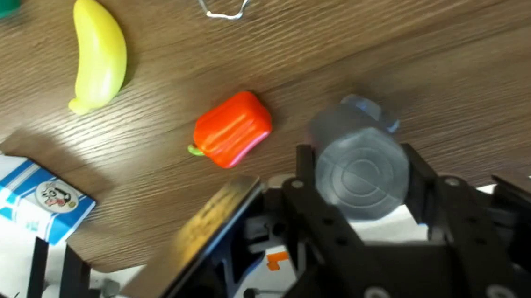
> How far does the orange pepper at (233,129) lie from the point of view of this shot?
The depth of the orange pepper at (233,129) is 25.5 cm.
> need width of the orange pepper at (233,129)
The real width of the orange pepper at (233,129) is roughly 6.1 cm.
